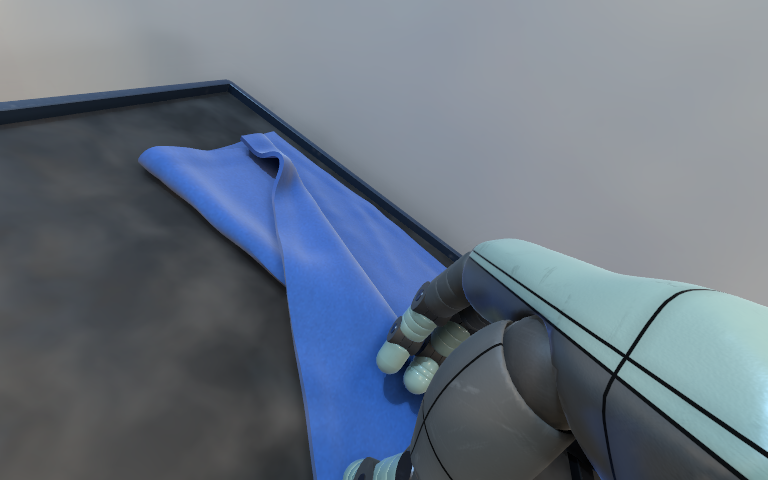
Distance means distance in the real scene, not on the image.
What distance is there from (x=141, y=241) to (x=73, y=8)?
49.1 cm

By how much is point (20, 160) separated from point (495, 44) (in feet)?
1.313

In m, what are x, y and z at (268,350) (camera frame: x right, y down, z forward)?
(-0.075, 0.072, 0.213)

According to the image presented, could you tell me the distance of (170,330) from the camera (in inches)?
7.45

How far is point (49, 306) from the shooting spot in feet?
0.546

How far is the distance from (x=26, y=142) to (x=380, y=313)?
0.870 feet

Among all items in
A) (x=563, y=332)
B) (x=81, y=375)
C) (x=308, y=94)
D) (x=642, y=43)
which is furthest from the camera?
(x=308, y=94)

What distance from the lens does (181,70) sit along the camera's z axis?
45.7 cm

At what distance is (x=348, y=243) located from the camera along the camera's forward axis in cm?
32.4

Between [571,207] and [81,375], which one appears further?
[571,207]

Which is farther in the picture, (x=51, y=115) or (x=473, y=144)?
(x=473, y=144)

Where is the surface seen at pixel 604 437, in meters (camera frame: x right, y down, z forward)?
(0.041, 0.037, 0.062)

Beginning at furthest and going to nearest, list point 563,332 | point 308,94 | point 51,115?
point 308,94
point 51,115
point 563,332

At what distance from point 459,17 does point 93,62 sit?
1.763 ft

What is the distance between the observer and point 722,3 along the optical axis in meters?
0.281

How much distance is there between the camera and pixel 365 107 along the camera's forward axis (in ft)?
1.343

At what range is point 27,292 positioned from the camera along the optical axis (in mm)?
165

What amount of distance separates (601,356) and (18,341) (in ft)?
0.755

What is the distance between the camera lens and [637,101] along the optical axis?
330 millimetres

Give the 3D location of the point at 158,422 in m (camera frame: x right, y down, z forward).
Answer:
(-0.109, 0.089, 0.159)

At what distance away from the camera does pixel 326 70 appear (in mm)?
402

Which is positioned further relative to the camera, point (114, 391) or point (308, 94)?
point (308, 94)

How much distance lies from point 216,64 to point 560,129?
43.9cm
